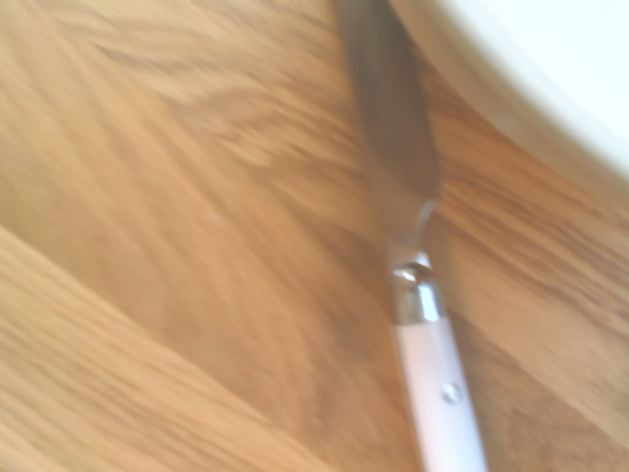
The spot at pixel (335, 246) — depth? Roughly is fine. 15 centimeters
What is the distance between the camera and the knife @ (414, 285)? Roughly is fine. 15 centimeters
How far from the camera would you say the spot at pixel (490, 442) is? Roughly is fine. 16 centimeters
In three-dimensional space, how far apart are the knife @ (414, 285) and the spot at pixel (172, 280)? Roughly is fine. 6 centimeters
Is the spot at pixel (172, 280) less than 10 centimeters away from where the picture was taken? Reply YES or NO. NO
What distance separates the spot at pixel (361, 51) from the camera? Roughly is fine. 15 centimeters
